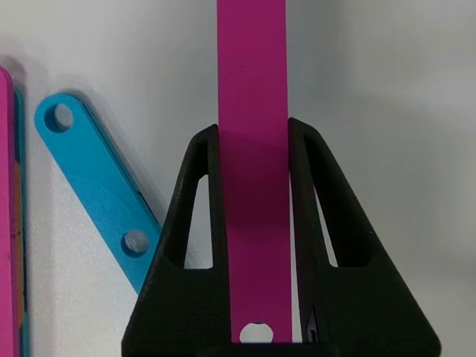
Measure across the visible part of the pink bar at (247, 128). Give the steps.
True size ≈ 1.9 cm
Endpoints: (219, 129), (287, 128)
Apparent size = √((287 − 219)² + (129 − 128)²) = 68 px
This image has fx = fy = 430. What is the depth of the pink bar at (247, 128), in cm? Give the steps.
Distance = focal length × true size / apparent size = 430 × 1.9 / 68 = 12.0 cm
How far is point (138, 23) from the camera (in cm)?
15.0
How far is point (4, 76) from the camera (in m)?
0.141
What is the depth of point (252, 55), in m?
0.121
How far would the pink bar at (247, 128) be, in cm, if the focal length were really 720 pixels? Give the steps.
Distance = focal length × true size / apparent size = 720 × 1.9 / 68 = 20.1 cm
